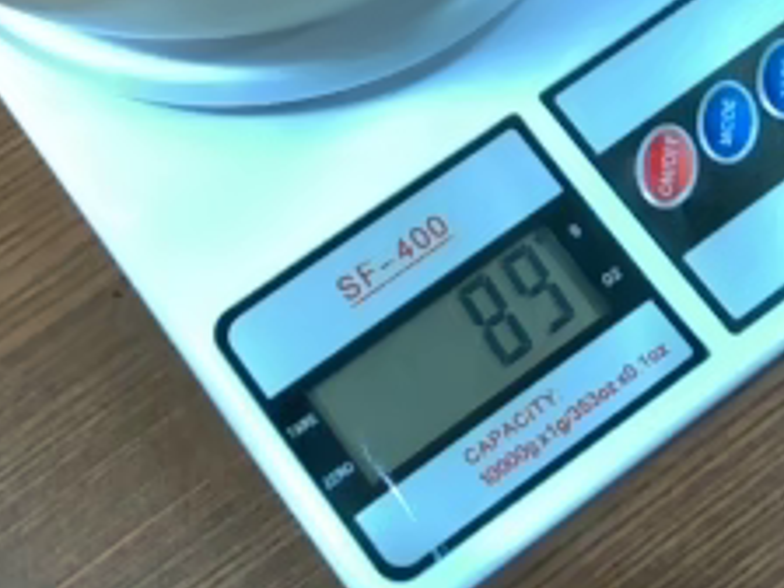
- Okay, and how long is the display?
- 5.1 centimetres.
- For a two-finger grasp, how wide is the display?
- 2.0 centimetres.
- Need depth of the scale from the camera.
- 20.2 centimetres.
